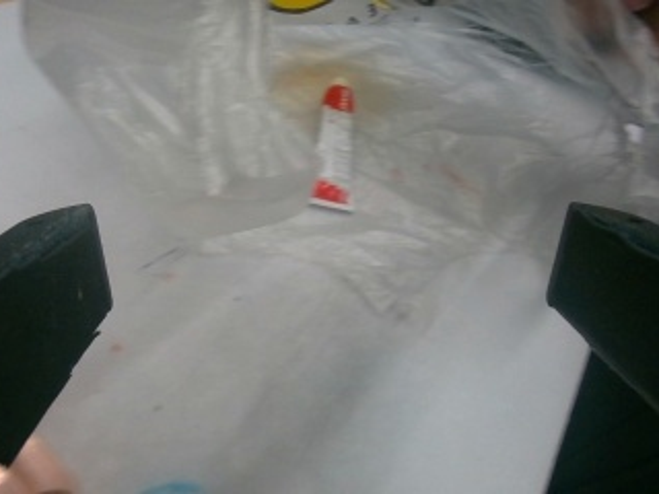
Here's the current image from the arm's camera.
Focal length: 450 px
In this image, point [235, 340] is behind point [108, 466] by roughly 4.4 cm.
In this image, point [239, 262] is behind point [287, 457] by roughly 5.6 cm.
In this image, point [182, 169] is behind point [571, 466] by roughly 6.9 cm.
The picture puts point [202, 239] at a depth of 24.0 cm.
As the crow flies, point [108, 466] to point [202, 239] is 11.7 cm.
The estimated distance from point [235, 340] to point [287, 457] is 5.7 cm.
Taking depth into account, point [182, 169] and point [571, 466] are 25.3 cm apart.
